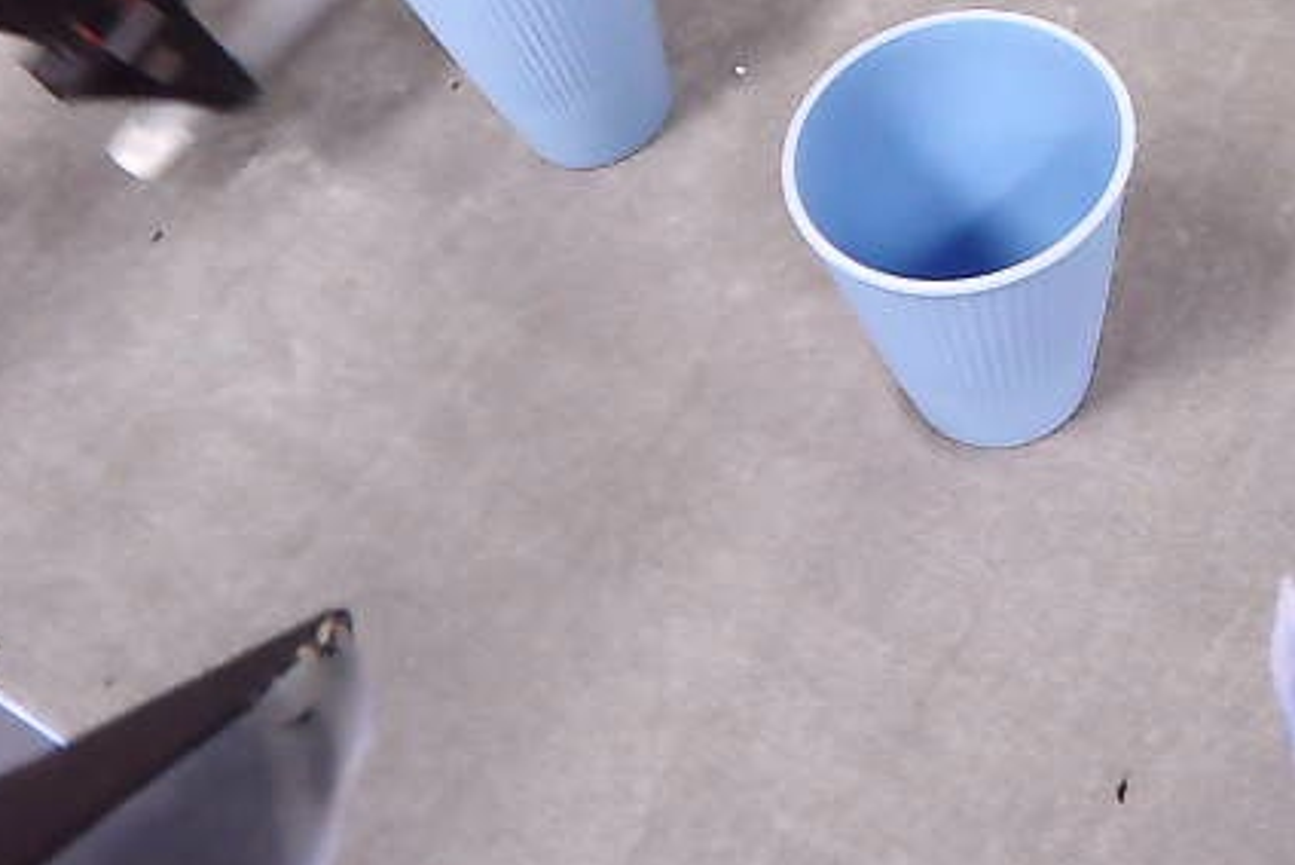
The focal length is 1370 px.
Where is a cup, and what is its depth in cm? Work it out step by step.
Position in the image: (963, 157)
Endpoints: (912, 398), (987, 11)
Apparent size = sqrt((987 - 912)^2 + (398 - 11)^2) = 394 px
Real size: about 10.4 cm
Distance = focal length * real size / apparent size = 1370 * 10.4 / 394 = 36.2 cm
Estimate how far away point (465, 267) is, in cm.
47.2
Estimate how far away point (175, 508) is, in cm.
44.8
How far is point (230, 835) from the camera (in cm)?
8.7
